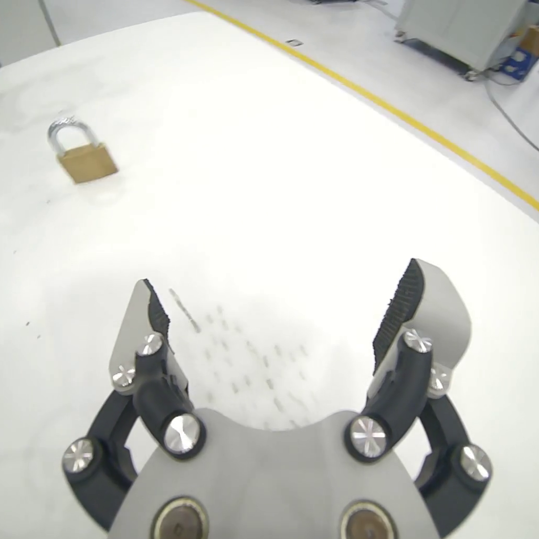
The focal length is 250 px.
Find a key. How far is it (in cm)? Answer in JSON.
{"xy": [184, 310], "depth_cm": 19.1}
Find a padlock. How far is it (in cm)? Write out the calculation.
Pixel: (86, 161)
Endpoints: (58, 162), (98, 139)
Size in the image = sqrt((98 - 58)^2 + (162 - 139)^2) = 46 px
True size: about 4.4 cm
Distance from the camera = focal length * true size / size in the image = 250 * 4.4 / 46 = 23.9 cm
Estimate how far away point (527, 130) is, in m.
1.763
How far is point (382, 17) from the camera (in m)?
2.798
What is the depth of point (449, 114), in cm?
173.9
